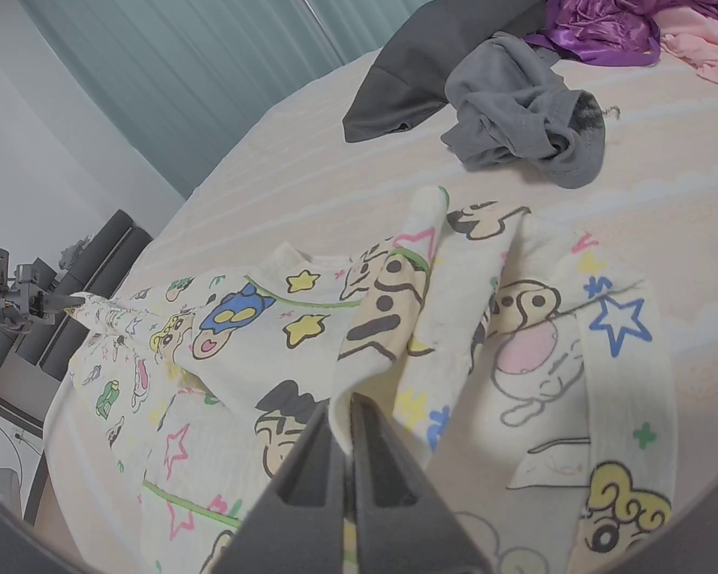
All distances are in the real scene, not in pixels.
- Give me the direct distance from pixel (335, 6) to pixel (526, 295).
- 151.3 centimetres
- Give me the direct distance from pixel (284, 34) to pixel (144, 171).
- 153.7 centimetres
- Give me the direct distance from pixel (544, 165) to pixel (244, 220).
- 32.2 centimetres
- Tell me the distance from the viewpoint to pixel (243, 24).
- 97.7 centimetres
